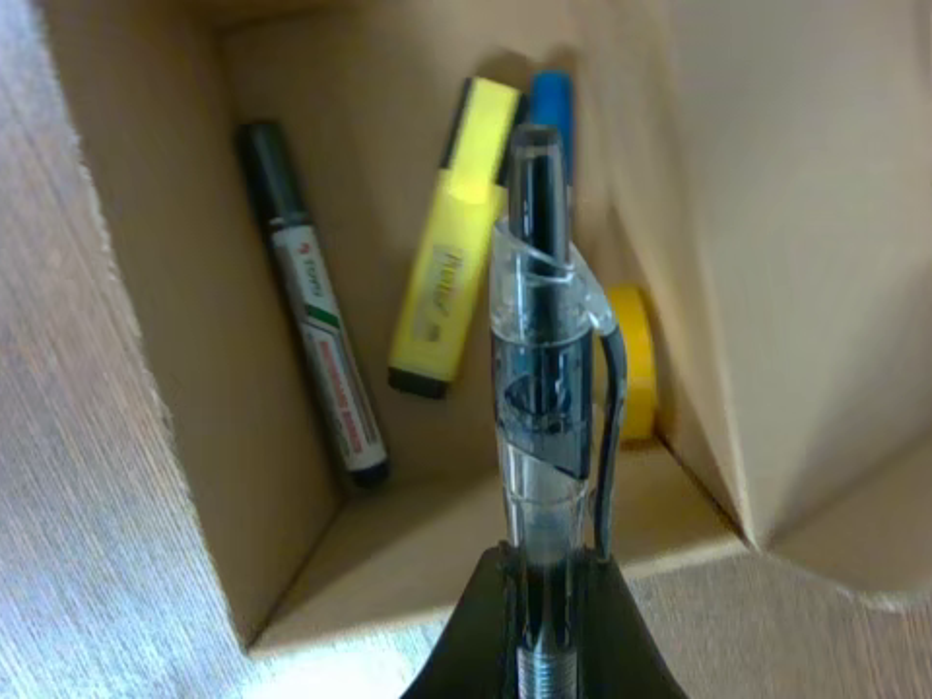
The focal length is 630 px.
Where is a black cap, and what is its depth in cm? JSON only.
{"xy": [278, 204], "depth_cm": 22.6}
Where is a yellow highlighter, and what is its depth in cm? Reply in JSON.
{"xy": [468, 197], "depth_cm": 22.7}
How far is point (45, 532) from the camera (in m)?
0.255
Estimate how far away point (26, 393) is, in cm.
24.5
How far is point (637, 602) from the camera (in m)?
0.273
